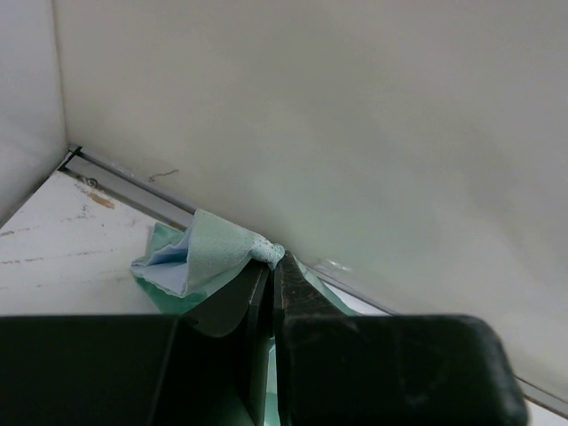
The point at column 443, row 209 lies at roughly 34.7 cm from the camera.
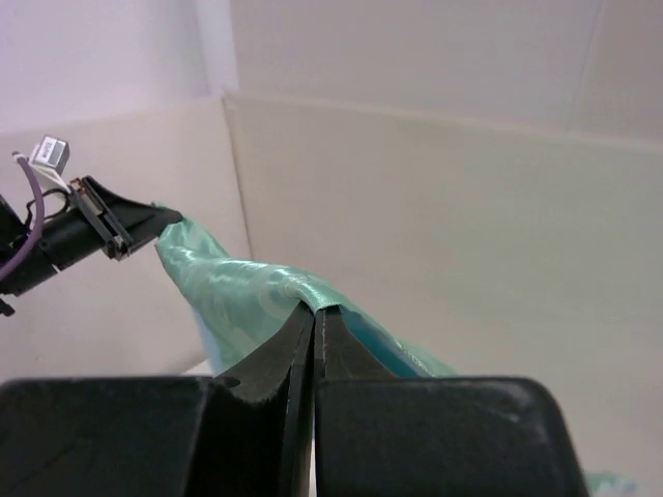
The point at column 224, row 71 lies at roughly 81.1 cm from the camera.
